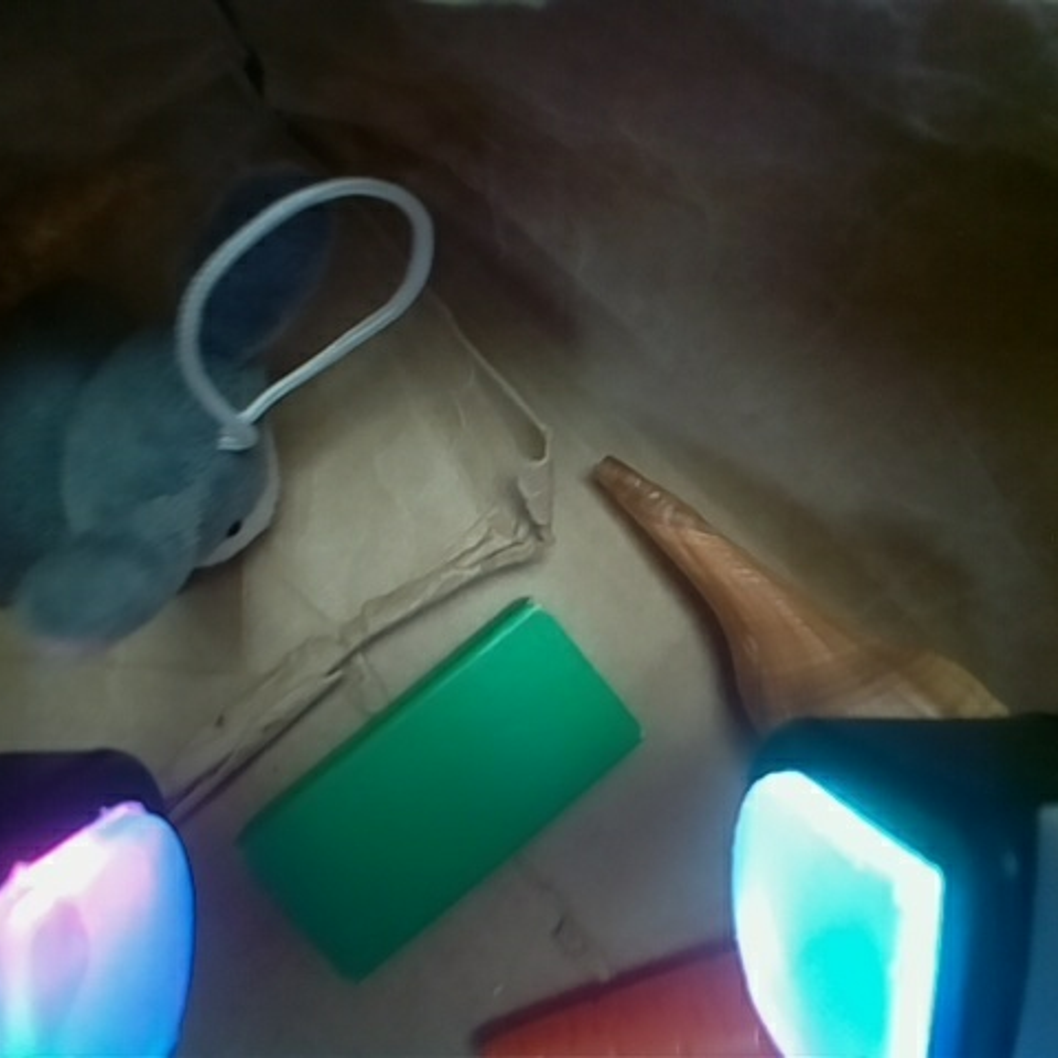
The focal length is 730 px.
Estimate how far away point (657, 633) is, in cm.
13.0
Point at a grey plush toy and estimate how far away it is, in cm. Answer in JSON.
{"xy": [98, 474], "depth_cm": 9.0}
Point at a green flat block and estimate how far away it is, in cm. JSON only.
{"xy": [444, 787], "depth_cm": 11.4}
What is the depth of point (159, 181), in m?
0.128
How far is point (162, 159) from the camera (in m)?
0.125
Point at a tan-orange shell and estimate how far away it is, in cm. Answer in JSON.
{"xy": [770, 609], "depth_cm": 11.4}
